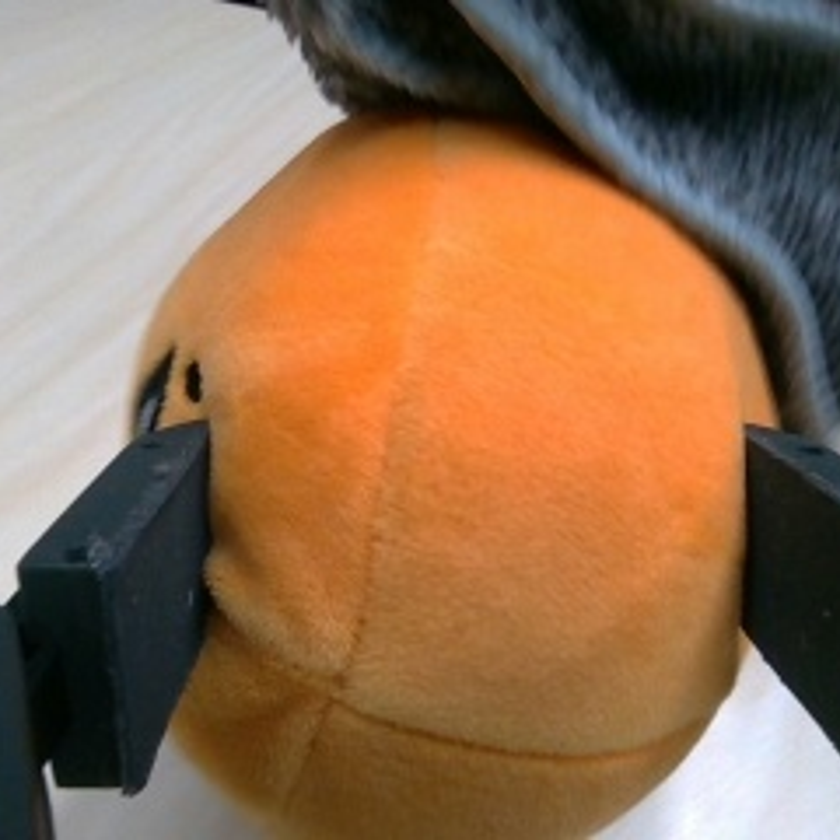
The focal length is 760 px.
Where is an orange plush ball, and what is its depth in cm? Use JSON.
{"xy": [449, 341], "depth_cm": 7.8}
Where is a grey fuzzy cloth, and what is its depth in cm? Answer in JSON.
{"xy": [750, 110], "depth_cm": 12.2}
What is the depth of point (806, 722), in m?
0.171
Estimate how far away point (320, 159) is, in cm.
10.7
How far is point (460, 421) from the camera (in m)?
0.075
